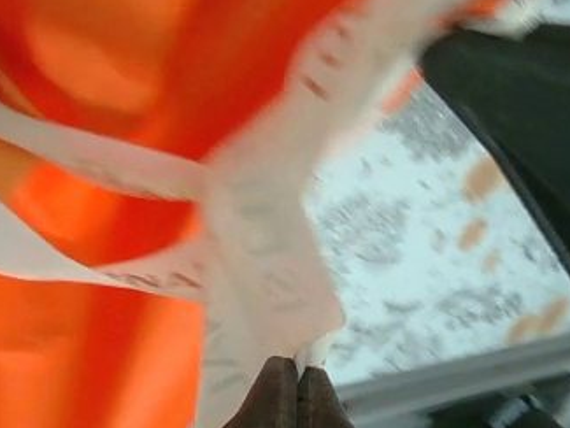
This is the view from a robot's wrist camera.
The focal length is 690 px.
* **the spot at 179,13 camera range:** 20.0 centimetres
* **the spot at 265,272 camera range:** 17.3 centimetres
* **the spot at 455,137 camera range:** 34.8 centimetres
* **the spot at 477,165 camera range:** 37.2 centimetres
